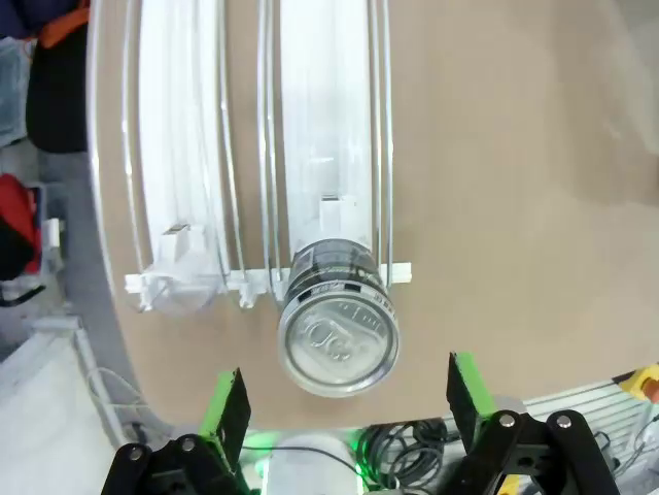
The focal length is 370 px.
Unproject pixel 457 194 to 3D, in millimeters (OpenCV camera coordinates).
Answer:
(99, -59, 291)

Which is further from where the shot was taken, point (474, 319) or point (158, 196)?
point (474, 319)

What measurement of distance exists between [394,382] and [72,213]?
4.608ft

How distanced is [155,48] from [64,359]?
1.527 meters

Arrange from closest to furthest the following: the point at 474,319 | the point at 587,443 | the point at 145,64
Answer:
1. the point at 587,443
2. the point at 145,64
3. the point at 474,319

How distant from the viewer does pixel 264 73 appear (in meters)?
0.251

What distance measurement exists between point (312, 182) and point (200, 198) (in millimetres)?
90

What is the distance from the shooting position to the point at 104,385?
141.3 cm

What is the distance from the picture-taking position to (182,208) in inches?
10.94

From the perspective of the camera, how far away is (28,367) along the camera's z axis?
42.24 inches

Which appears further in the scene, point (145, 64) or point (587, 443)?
point (145, 64)

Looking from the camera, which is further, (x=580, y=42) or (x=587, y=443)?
(x=580, y=42)

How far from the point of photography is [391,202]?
0.953 feet

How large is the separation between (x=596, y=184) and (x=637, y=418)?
2.234 ft

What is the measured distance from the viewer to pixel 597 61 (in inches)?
9.94

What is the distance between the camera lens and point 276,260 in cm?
29.5

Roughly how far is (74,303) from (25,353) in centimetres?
34.0

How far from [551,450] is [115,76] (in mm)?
360

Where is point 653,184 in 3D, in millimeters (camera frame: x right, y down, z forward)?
(343, -90, 292)

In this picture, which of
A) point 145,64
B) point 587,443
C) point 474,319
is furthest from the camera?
point 474,319

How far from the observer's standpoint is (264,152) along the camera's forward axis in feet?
0.887

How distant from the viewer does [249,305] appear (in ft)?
1.010

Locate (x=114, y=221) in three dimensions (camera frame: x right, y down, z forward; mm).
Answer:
(-194, -40, 284)
